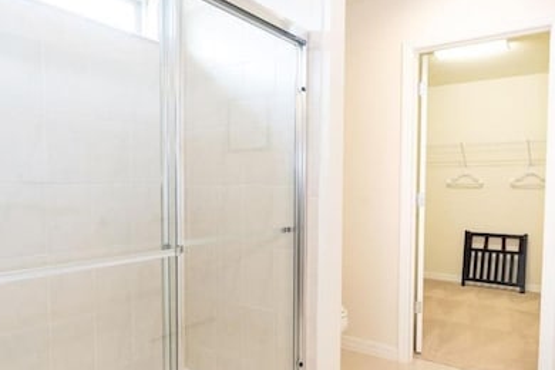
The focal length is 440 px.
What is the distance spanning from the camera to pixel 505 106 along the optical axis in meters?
4.73

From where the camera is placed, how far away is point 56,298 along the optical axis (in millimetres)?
2051

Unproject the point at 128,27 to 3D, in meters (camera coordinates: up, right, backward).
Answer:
(0.75, -0.71, -2.19)

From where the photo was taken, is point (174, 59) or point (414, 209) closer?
point (174, 59)

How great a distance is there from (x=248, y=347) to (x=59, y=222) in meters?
1.05

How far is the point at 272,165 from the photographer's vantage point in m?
2.08

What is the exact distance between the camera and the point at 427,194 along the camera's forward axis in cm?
533

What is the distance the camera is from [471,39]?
8.43 ft

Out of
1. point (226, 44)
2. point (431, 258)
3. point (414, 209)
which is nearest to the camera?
point (226, 44)

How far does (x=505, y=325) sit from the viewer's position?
11.3 feet

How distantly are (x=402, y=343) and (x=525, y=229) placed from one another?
271 centimetres

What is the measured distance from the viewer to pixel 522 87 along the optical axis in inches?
182

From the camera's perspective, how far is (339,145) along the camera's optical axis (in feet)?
6.63

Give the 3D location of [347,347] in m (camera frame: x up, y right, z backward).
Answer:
(-1.15, 0.50, -3.02)

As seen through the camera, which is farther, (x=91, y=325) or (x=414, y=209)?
(x=414, y=209)

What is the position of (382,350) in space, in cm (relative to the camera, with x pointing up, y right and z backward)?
(-111, 70, -287)

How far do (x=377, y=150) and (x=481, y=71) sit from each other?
2.36m

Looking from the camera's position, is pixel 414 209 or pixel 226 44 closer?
pixel 226 44

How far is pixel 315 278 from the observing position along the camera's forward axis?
2.00 metres

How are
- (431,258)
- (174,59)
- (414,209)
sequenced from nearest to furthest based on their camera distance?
(174,59)
(414,209)
(431,258)

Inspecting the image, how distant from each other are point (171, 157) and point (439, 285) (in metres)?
4.17

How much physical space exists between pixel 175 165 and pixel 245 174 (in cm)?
58

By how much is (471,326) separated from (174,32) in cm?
317
